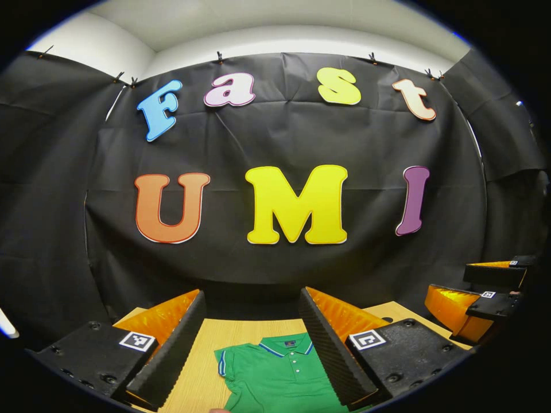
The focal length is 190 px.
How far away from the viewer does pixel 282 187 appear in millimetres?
591

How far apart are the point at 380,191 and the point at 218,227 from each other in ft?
1.976

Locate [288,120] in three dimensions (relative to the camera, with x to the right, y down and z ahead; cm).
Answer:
(5.7, -34.8, 58.9)

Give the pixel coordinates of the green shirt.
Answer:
(276, 376)

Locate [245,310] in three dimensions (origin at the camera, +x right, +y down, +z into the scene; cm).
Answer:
(-9.6, 43.3, 57.2)

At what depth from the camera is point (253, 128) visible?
59.0cm

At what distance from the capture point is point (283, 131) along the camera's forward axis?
59.1 centimetres

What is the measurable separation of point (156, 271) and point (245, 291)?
1.110ft

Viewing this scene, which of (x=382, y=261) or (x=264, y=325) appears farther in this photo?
(x=382, y=261)

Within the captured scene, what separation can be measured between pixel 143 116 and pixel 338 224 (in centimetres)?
92.6

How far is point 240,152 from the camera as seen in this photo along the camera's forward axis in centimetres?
58.8

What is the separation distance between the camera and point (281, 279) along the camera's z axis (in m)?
0.590

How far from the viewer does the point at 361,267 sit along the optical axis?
2.055 ft

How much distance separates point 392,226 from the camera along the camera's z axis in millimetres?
619

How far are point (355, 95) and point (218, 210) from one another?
760mm

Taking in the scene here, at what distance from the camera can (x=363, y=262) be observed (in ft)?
2.056
